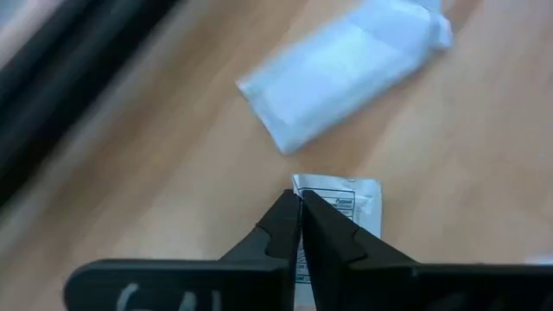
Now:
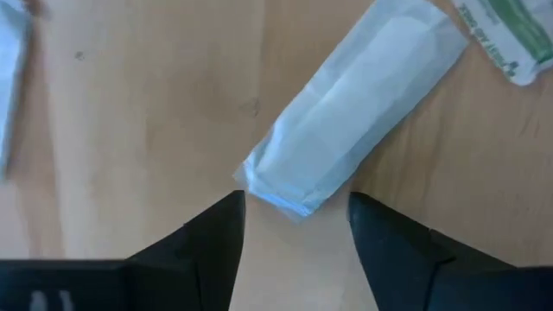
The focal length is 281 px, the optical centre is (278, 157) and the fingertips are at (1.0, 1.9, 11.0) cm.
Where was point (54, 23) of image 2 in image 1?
[448, 66]
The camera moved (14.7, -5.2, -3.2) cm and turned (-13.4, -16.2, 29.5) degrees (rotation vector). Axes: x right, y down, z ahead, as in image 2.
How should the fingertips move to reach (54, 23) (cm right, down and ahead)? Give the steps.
Same point in image 1: (448, 66)
Lens distortion: small
Corrected for the turn = (448, 66) rotated by (13.4, 16.2, -29.5) degrees = (499, -182)
Shift in x = 499 − 54 = 445 px
Pixels from centre = 499 − 278 = 221 px
Depth = (focal length × move right − pixels from centre × move ahead) ÷ shift = (281 × 14.7 − 221 × (-3.2)) ÷ 445 = (4130.7 − (-707.2)) ÷ 445 = 4837.9 ÷ 445 = 10.9 cm
Right of the camera ≈ -8.8 cm
Down from the camera ≈ -5.3 cm
From the fingertips = (right, down, depth) − fingertips = (-8.8, -5.3, 10.9) − (1.0, 1.9, 11.0) = (-9.8, -7.2, -0.1) cm
If I closed now, would that point be between the fingertips? no
